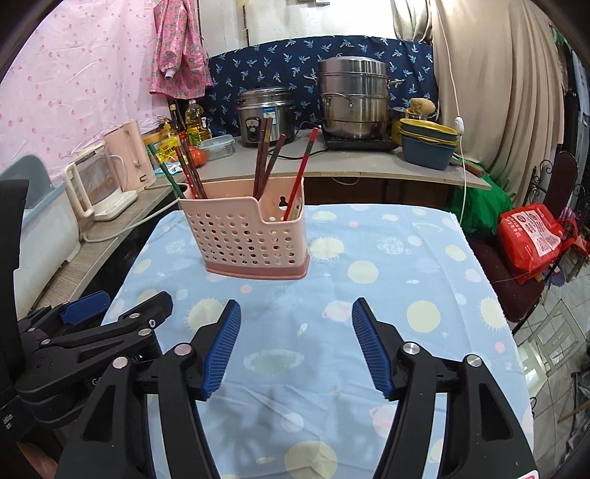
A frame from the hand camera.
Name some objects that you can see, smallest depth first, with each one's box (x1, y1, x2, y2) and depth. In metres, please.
- chopstick: [252, 118, 269, 197], 0.305 m
- pink plastic utensil holder: [180, 177, 309, 280], 0.326 m
- chopstick: [175, 146, 199, 199], 0.335 m
- blue plastic basin: [400, 118, 458, 142], 0.567 m
- blue plastic basin: [402, 134, 455, 171], 0.611 m
- stainless steel steamer pot: [313, 56, 403, 139], 0.643 m
- red tomato: [189, 146, 207, 167], 0.778 m
- cooking oil bottle: [159, 118, 181, 162], 0.791 m
- silver rice cooker: [237, 87, 295, 146], 0.801 m
- clear plastic container: [198, 134, 235, 161], 0.824 m
- cooking oil bottle: [185, 99, 211, 147], 0.912 m

